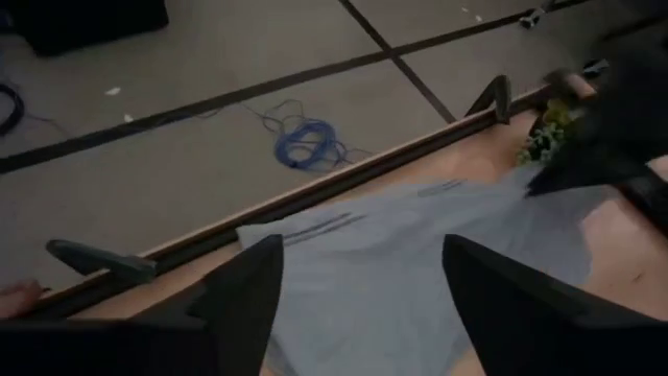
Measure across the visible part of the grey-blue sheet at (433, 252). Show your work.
Physical size: about 22.1 cm
Edges: (416, 185), (459, 354)
Size in pixels = sqrt((459 - 416)^2 + (354 - 185)^2) = 174 px
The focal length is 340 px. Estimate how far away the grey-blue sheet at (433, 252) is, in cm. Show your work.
Distance = focal length * physical size / size in pixels = 340 * 22.1 / 174 = 43.2 cm
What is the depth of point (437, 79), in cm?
199.2
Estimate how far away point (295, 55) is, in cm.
190.3
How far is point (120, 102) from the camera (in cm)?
152.4
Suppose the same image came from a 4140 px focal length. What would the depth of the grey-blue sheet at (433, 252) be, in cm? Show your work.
Distance = focal length * physical size / size in pixels = 4140 * 22.1 / 174 = 525.8 cm
